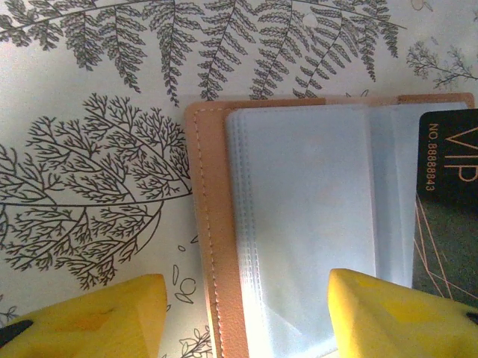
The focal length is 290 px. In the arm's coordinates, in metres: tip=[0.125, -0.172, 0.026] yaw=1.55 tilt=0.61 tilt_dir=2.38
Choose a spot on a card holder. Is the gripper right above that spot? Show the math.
Card holder: pixel (217, 224)
Where the gripper would land: (237, 278)
Offset right in the image ~ -0.006 m
Offset up in the image ~ 0.019 m
Image right, in the arm's axes = (cos(yaw), sin(yaw)) = (cos(1.55), sin(1.55)) = (0.021, 1.000)
Image up, in the arm's axes = (-sin(yaw), cos(yaw)) = (-1.000, 0.021)
Move = offset right * image right + offset up * image up = -0.006 * (0.021, 1.000) + 0.019 * (-1.000, 0.021) = (-0.019, -0.006) m
Target = tip + move = (0.125, -0.172) + (-0.019, -0.006) = (0.106, -0.178) m
Distance to move = sqrt((-0.019)**2 + (-0.006)**2) = 0.01992 m
Lined up (within 0.02 m)? 0.01992 < 0.02, so yes
